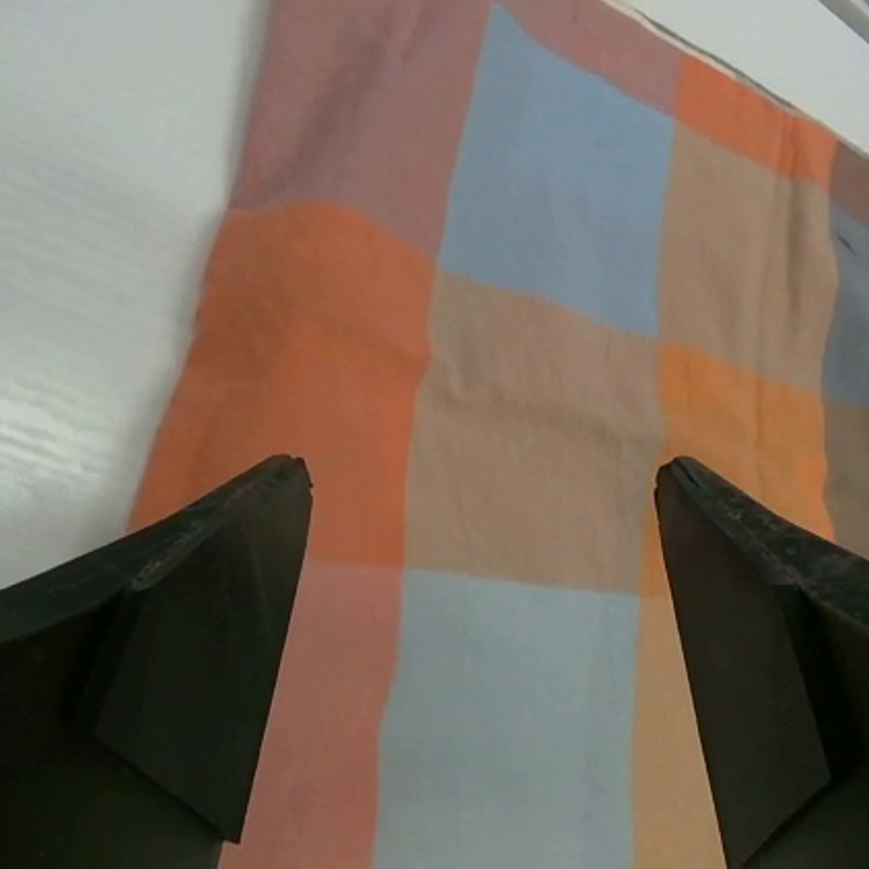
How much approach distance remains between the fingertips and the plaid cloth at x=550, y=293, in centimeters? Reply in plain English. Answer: The remaining forward travel before the fingers are even with the plaid cloth at x=550, y=293 is 14 centimeters.
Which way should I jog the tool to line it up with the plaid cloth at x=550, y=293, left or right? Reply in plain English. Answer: The plaid cloth at x=550, y=293 lies to the gripper's right.
